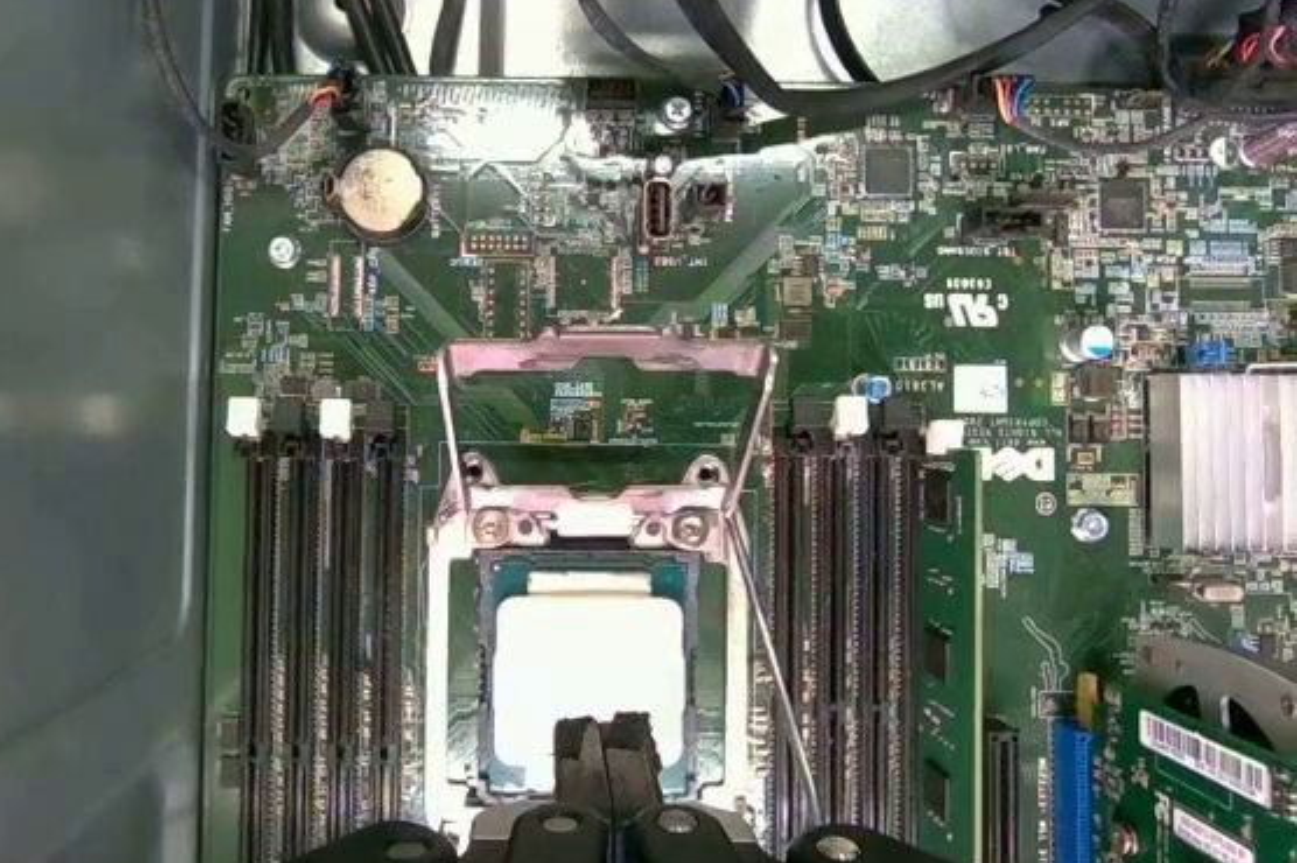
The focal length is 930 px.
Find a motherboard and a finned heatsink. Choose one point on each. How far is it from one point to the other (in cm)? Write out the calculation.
Motherboard: at (647, 421), depth ≈ 22.2 cm
Finned heatsink: at (1221, 432), depth ≈ 21.2 cm
Offset across the image ≈ 13.2 cm
Depth offset = 22.2 - 21.2 = 1.0 cm
Distance = √(offset across the image² + depth offset²) = √(13.2² + 1.0²) = 13.2 cm
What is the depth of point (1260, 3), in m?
0.23
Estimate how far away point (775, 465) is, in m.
0.22
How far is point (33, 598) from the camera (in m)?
0.15
